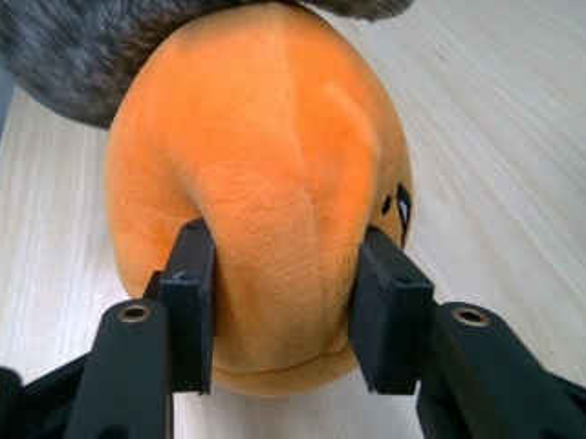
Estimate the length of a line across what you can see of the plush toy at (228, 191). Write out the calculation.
True span ≈ 8.6 cm
Opposite edges: (116, 251), (392, 106)
Span in pixels = sqrt((392 - 116)^2 + (251 - 106)^2) = 312 px
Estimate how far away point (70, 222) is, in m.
0.213
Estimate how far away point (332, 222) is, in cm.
8.4
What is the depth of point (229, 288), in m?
0.088
